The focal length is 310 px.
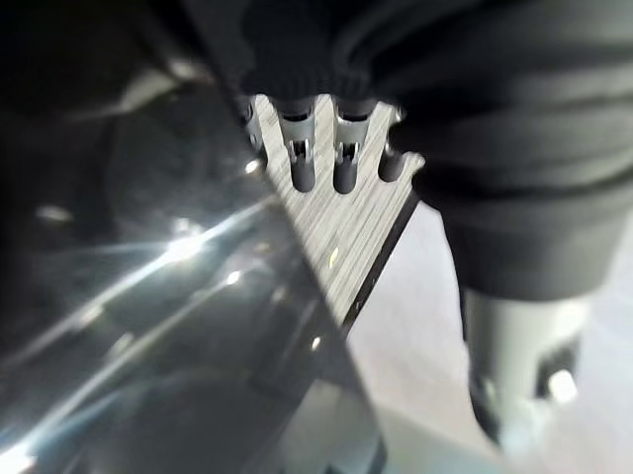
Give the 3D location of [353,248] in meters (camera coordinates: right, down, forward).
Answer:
(0.107, -0.025, 1.048)

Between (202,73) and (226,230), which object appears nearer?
(202,73)

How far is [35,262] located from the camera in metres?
0.075

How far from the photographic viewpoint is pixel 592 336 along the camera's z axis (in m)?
0.629

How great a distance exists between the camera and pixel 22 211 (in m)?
0.072

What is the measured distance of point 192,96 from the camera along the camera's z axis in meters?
0.084

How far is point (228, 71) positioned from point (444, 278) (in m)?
0.900

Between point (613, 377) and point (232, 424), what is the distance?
74.9cm

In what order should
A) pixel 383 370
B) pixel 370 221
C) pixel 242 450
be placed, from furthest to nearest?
1. pixel 370 221
2. pixel 383 370
3. pixel 242 450

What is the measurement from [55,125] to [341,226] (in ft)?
3.075

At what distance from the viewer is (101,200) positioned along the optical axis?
7.9 cm

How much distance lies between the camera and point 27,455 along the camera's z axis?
10.6 cm

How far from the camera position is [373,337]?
885mm

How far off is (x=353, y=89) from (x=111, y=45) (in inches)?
2.04

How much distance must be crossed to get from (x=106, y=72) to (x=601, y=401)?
810mm

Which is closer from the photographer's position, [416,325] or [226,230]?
[226,230]

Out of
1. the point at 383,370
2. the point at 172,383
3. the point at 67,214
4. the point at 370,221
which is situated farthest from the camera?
the point at 370,221

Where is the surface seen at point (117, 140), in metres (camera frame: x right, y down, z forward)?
(-0.053, -0.030, 0.080)

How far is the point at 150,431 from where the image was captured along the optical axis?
0.102m

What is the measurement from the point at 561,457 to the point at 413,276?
517 mm

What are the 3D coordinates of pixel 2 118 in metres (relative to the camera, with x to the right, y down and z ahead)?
(-0.090, -0.039, 0.086)

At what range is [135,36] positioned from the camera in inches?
2.60

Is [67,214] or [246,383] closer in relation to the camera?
[67,214]
